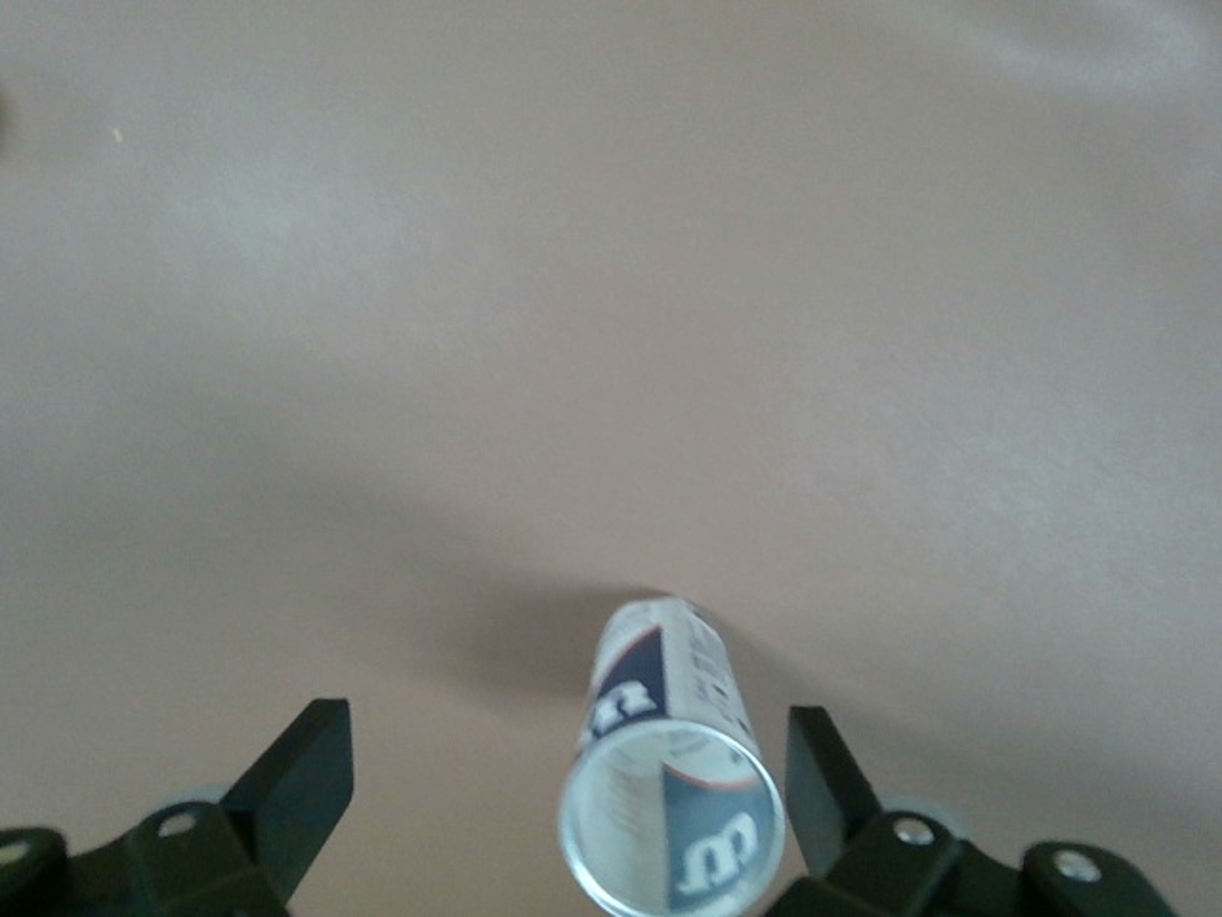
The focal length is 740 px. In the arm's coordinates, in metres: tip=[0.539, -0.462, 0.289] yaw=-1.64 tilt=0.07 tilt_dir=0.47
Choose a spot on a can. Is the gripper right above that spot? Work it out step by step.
Can: at (673, 816)
Spot straight below the gripper: (618, 554)
Error right in the picture ≈ 0.026 m
Error up in the picture ≈ -0.081 m
Picture right, in the arm's axes = (cos(yaw), sin(yaw)) = (cos(-1.64), sin(-1.64)) = (-0.069, -0.998)
Picture up, in the arm's axes = (-sin(yaw), cos(yaw)) = (0.998, -0.069)
Move = error right · picture right + error up · picture up = 0.026 · (-0.069, -0.998) + (-0.081) · (0.998, -0.069) = (-0.083, -0.020) m
Target = tip + move = (0.539, -0.462) + (-0.083, -0.020) = (0.456, -0.482) m
Length of the move = √((-0.083)² + (-0.020)²) = 0.085 m
Lined up (within 0.02 m)? 0.085 ≥ 0.02, so no
